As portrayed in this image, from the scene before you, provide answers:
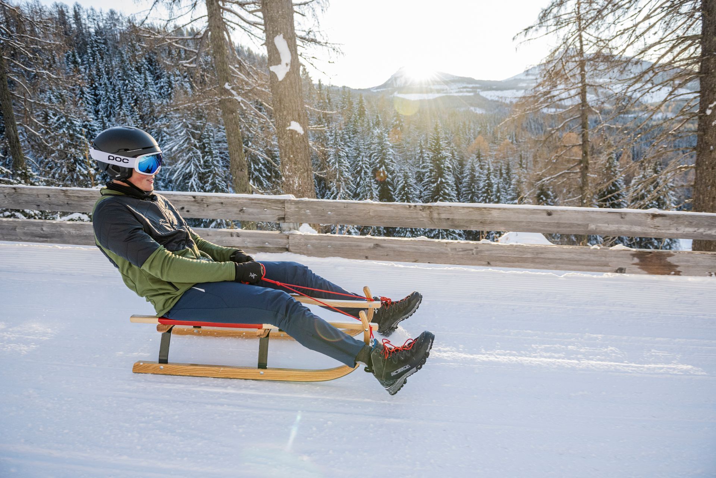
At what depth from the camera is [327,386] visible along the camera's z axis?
7.69ft

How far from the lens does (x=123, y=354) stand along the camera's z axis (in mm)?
2646

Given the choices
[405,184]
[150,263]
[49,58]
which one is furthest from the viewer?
[405,184]

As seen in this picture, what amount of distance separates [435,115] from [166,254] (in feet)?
193

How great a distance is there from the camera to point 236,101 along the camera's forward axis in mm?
8430

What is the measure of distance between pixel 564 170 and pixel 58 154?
16222mm

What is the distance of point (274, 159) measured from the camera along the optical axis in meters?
18.9

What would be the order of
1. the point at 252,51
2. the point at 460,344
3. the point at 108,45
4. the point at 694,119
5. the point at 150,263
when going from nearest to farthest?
the point at 150,263 < the point at 460,344 < the point at 694,119 < the point at 252,51 < the point at 108,45

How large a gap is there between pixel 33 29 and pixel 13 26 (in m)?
0.42

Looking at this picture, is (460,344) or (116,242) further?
(460,344)

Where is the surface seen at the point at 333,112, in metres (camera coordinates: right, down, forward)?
(-0.53, -2.76, 8.26)

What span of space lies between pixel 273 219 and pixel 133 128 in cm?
257

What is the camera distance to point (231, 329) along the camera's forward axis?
287cm

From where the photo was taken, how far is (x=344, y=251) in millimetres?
4793

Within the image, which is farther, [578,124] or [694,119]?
[578,124]

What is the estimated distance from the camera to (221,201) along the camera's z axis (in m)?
4.95

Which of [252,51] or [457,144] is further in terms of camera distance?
[457,144]

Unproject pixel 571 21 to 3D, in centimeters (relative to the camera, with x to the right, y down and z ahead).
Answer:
(441, -448, 778)

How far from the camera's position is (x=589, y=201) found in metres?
10.2

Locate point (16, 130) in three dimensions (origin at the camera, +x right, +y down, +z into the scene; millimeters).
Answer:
(-9834, -3135, 10867)

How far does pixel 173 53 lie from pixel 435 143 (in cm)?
3322

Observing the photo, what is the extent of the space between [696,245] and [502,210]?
11.7ft

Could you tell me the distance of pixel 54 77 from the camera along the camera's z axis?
10.4 m
